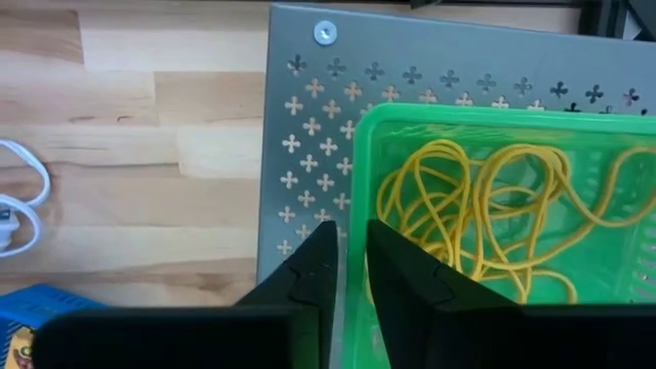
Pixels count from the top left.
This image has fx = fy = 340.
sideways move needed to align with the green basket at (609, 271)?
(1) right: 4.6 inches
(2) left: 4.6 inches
(1) right: 4.6 inches
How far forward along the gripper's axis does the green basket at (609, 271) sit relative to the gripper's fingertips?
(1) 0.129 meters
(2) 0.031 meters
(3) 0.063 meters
(2) 0.031 meters
